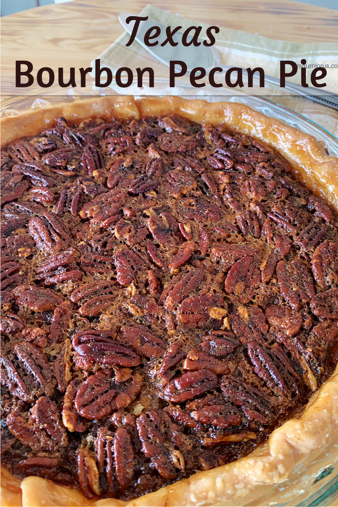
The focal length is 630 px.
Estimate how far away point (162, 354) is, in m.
0.285
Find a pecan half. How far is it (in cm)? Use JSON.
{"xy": [102, 350], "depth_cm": 28.0}
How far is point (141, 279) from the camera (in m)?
0.312
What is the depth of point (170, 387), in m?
0.273
